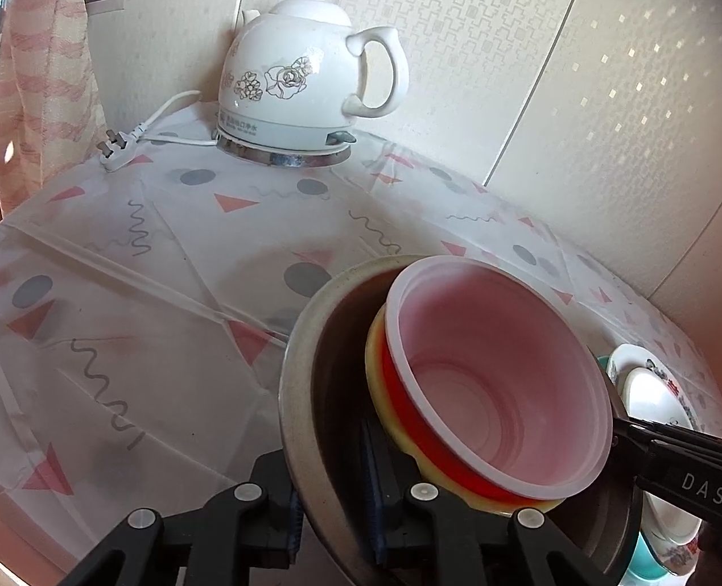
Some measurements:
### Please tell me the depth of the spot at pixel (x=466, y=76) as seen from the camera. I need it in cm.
36.7 cm.

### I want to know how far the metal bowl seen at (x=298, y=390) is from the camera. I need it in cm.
9.8 cm.

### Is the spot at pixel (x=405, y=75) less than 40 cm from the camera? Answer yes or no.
Yes.

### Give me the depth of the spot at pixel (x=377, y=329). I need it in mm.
122 mm.

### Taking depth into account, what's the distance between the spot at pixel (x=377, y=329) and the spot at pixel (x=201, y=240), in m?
0.154 m.

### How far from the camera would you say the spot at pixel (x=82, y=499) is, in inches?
3.5 in.

